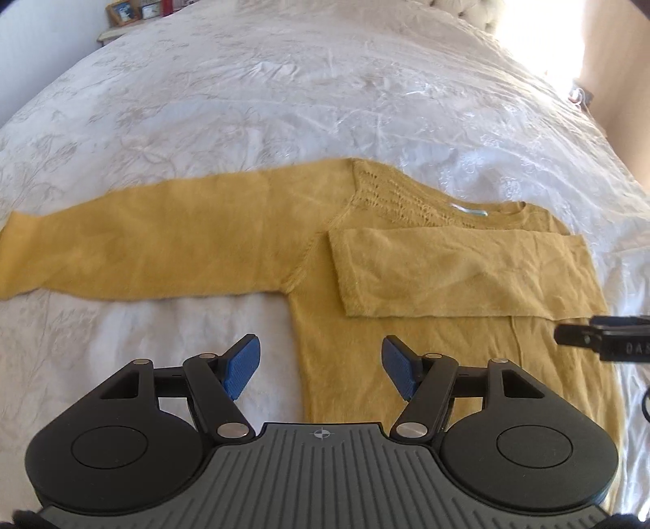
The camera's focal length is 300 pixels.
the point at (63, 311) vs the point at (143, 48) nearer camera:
point at (63, 311)
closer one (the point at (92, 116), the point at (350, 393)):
point at (350, 393)
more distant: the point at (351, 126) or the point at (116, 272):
point at (351, 126)
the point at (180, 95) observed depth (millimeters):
365
